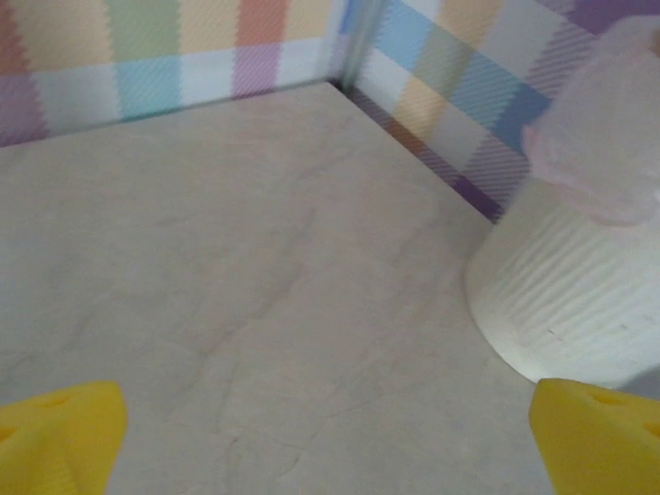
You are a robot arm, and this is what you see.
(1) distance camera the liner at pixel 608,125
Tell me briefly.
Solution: 0.287 metres, roughly.
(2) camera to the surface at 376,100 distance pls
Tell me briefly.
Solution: Its depth is about 0.778 metres.
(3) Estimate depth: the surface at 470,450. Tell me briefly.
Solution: Around 0.382 metres.
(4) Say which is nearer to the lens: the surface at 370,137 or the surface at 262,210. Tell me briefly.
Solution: The surface at 262,210 is closer to the camera.
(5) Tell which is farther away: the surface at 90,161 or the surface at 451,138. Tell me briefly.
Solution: That's the surface at 451,138.
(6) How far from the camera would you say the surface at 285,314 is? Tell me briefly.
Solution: 0.423 metres or so.
